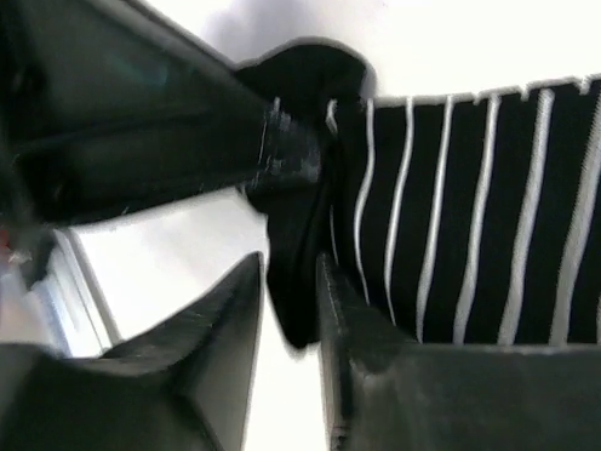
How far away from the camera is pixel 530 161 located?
10.9 cm

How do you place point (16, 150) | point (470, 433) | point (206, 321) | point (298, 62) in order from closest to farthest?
1. point (470, 433)
2. point (206, 321)
3. point (16, 150)
4. point (298, 62)

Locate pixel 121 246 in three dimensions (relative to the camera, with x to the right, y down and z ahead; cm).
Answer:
(-10.3, 1.2, 27.6)

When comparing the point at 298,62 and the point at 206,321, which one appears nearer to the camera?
the point at 206,321

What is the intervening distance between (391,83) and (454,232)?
4.7cm

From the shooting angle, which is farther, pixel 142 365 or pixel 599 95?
pixel 599 95

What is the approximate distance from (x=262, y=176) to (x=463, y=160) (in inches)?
2.25

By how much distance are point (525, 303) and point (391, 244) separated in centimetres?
3.8

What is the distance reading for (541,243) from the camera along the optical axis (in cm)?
10.9

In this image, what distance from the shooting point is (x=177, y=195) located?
0.138 metres

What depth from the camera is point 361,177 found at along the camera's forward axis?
0.142m

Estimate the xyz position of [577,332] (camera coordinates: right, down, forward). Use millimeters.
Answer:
(62, 24, 106)

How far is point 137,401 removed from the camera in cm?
5.4

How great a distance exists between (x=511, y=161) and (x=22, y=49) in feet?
0.408

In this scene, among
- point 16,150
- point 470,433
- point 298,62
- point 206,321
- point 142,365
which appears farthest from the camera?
point 298,62

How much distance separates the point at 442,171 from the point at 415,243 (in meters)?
0.021

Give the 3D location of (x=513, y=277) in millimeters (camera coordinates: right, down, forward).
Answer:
(51, 12, 115)

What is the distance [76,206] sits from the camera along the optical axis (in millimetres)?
133

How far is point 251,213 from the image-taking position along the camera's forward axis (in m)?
0.188

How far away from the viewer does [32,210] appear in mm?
124

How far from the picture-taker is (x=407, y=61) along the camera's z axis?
13.1cm

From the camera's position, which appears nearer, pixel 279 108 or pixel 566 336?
pixel 566 336

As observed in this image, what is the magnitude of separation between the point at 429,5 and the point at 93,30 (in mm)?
88
